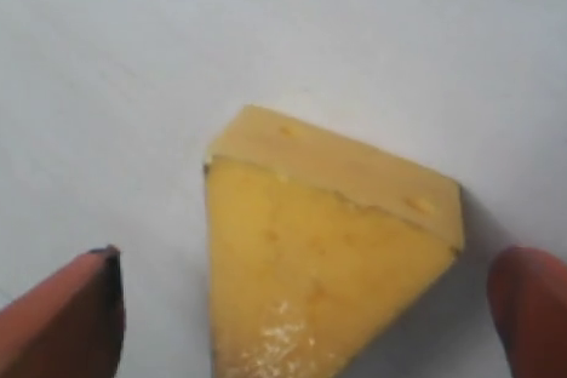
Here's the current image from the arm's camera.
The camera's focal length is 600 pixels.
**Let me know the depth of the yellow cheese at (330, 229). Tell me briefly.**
I'd say 10.5 centimetres.

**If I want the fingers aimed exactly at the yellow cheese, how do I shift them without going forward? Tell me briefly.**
0.2 centimetres right and 1.9 centimetres up, roughly.

